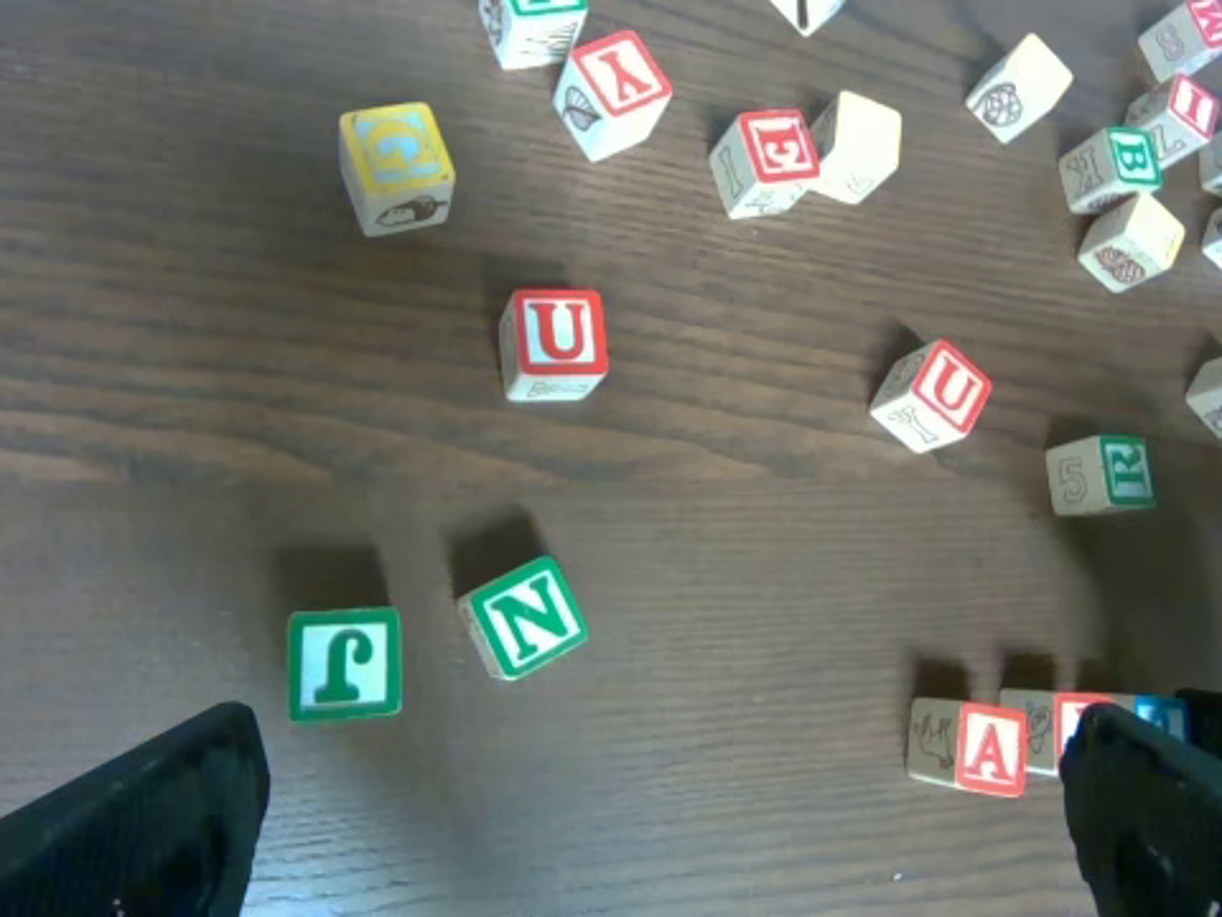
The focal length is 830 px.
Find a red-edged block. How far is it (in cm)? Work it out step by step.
Location: (994, 734)
Endpoints: (989, 793), (995, 709)
Span in pixels = sqrt((995 - 989)^2 + (793 - 709)^2) = 84 px
Actual span ≈ 2.9 cm
Distance = focal length * actual span / span in pixels = 830 * 2.9 / 84 = 28.7 cm
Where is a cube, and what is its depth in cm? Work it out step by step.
Location: (1022, 87)
Endpoints: (997, 68), (1045, 116)
Span in pixels = sqrt((1045 - 997)^2 + (116 - 68)^2) = 68 px
Actual span ≈ 3.3 cm
Distance = focal length * actual span / span in pixels = 830 * 3.3 / 68 = 40.3 cm
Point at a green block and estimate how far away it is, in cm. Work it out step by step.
Location: (525, 615)
Endpoints: (478, 644), (573, 596)
Span in pixels = sqrt((573 - 478)^2 + (644 - 596)^2) = 106 px
Actual span ≈ 3.2 cm
Distance = focal length * actual span / span in pixels = 830 * 3.2 / 106 = 25.1 cm
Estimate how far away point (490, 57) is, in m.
0.32
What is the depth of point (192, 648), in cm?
24.8
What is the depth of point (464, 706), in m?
0.27
